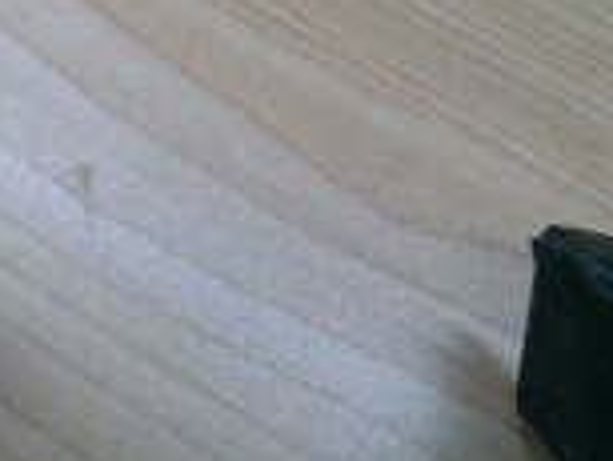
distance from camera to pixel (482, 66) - 13.7 centimeters
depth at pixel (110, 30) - 12.8 centimeters
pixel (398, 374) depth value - 11.1 centimeters
